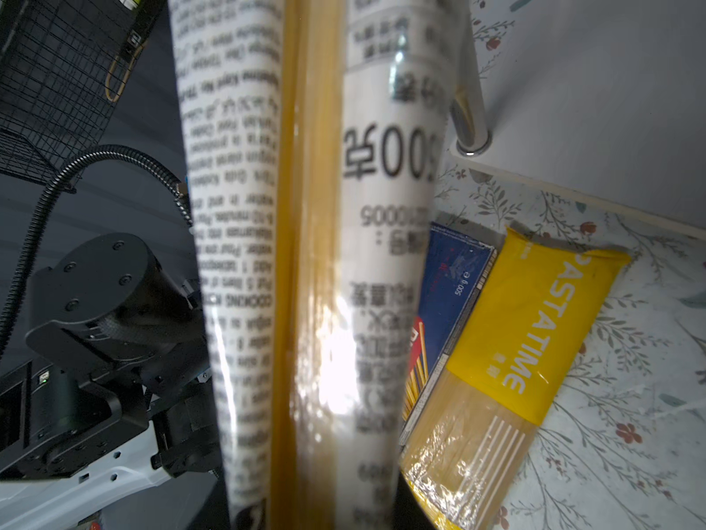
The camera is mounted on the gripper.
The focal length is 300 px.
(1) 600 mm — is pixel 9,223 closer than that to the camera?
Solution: yes
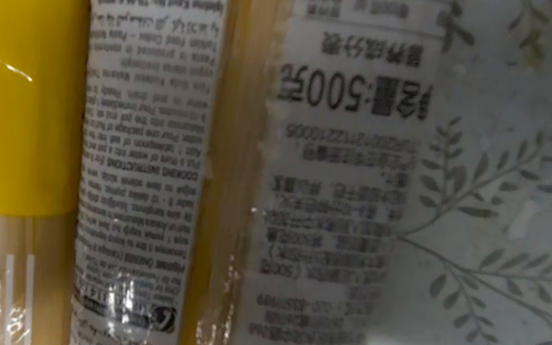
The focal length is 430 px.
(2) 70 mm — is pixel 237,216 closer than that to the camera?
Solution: no
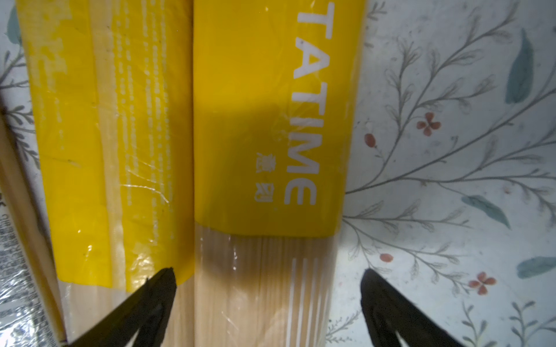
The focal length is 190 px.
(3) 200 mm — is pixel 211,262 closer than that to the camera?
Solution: yes
